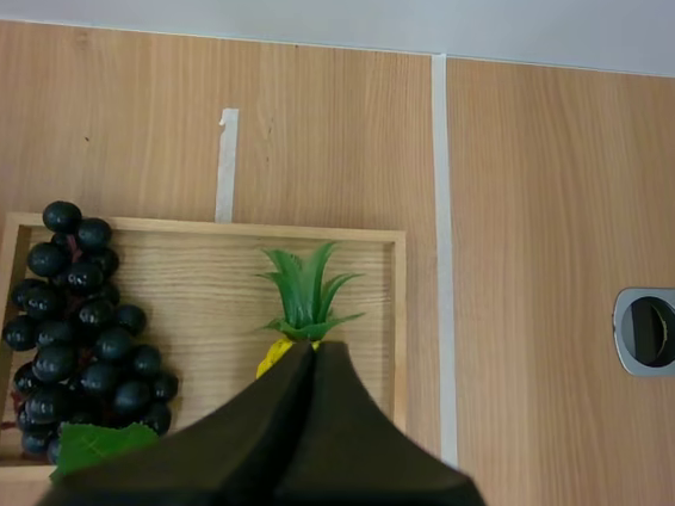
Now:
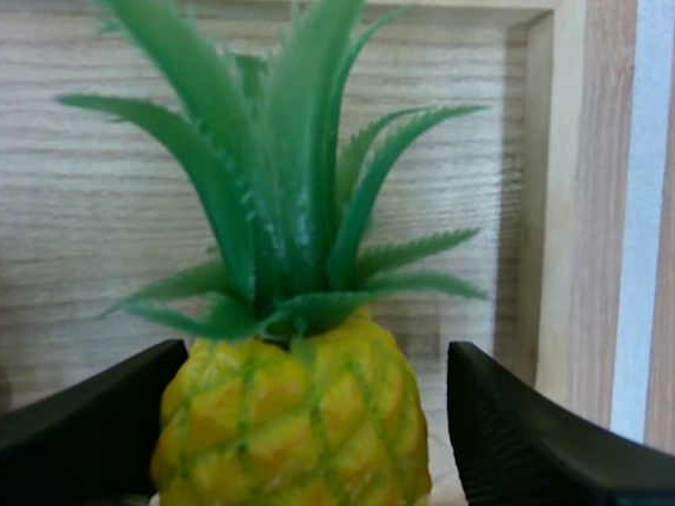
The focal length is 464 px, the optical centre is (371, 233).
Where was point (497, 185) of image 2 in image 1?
[381, 302]
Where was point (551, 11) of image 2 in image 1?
[394, 242]
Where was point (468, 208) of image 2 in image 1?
[370, 310]
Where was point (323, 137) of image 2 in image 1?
[316, 282]
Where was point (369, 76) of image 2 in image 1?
[332, 261]
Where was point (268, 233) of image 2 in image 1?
[299, 309]
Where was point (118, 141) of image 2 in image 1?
[239, 282]
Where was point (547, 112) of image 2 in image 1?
[395, 275]
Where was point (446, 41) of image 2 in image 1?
[361, 249]
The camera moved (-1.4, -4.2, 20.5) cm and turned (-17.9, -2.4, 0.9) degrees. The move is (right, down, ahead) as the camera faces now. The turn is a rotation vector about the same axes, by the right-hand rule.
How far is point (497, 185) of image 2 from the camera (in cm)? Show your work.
In image 1: (381, 302)
Lens distortion: small
Corrected for the turn = (381, 302) rotated by (17.9, 2.4, -0.9) degrees = (401, 155)
Disparity in x = 401 - 497 = -96 px
Pixels from centre = 401 - 371 = 30 px
Depth = (focal length * move right - pixels from centre * move ahead) / disparity = (464 * (-1.4) - 30 * 20.5) / (-96) = (-649.6 - 615) / (-96) = -1264.6 / (-96) = 13.2 cm
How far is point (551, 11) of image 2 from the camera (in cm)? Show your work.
In image 1: (394, 242)
Lens distortion: small
Corrected for the turn = (394, 242) rotated by (17.9, 2.4, -0.9) degrees = (414, 92)
Disparity in x = 414 - 551 = -137 px
Pixels from centre = 414 - 371 = 43 px
Depth = (focal length * move right - pixels from centre * move ahead) / disparity = (464 * (-1.4) - 43 * 20.5) / (-137) = (-649.6 - 881.5) / (-137) = -1531.1 / (-137) = 11.2 cm
